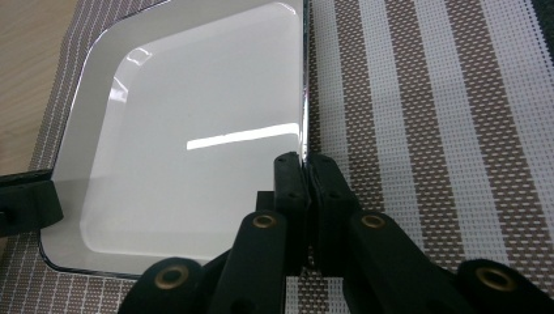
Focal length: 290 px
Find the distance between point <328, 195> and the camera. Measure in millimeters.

Approx. 72 mm

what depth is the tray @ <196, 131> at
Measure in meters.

Approx. 0.148 m

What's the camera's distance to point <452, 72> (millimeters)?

Approx. 110 mm

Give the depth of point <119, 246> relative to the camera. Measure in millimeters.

Approx. 146 mm

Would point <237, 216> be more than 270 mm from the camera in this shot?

No

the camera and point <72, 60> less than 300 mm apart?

Yes

